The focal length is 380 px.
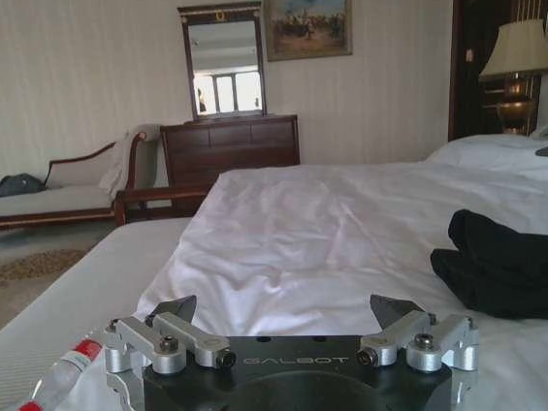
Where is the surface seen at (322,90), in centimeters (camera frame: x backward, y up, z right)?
(-372.1, 110.2, 46.5)

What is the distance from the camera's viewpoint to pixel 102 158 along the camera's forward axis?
138.92 inches

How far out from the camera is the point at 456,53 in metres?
3.63

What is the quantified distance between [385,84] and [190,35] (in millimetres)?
1890

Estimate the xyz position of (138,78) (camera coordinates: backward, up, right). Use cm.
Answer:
(-356.6, 119.1, -126.8)

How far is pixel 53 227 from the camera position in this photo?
11.675 feet

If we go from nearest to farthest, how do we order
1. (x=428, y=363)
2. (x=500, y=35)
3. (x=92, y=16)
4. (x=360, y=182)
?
(x=428, y=363) → (x=360, y=182) → (x=500, y=35) → (x=92, y=16)

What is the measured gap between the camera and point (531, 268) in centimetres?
51.0

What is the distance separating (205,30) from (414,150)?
2323mm

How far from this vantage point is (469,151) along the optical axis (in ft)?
5.36

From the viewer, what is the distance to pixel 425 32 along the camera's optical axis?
12.065 feet

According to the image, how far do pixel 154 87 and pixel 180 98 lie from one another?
0.26m

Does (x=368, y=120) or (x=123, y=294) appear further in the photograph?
(x=368, y=120)

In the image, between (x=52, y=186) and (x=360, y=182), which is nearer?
(x=360, y=182)

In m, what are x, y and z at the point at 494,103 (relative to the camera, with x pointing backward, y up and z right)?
(-3.654, 0.959, 2.064)

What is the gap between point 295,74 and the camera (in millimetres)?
3671

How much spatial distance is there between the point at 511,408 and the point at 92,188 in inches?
135.49

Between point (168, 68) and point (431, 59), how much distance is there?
2498mm

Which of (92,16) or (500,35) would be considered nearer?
(500,35)

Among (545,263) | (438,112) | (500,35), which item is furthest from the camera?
(438,112)

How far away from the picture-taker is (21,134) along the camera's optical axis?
11.757 feet

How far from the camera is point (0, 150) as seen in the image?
11.806 ft

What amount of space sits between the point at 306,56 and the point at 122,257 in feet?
9.66
